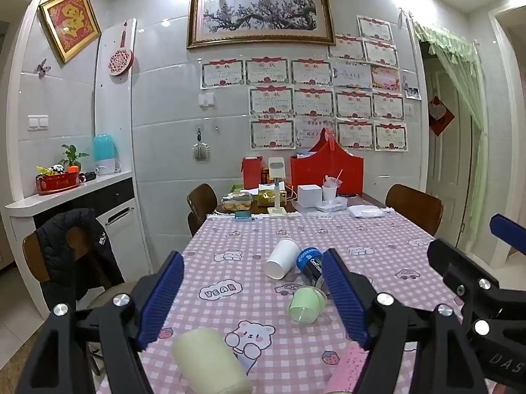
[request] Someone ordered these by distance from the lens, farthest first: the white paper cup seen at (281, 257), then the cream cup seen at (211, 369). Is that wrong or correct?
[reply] Correct.
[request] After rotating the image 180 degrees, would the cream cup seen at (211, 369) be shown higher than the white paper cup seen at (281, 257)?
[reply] Yes.
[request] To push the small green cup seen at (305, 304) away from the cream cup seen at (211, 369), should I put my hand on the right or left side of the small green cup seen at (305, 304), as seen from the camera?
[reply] Left.
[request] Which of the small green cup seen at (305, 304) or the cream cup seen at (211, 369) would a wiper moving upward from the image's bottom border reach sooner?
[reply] The cream cup.
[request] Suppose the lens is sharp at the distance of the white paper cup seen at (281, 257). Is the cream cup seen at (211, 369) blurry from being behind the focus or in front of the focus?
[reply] In front of the focus.
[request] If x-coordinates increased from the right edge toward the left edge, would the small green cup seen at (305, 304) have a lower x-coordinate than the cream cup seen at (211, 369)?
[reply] Yes.
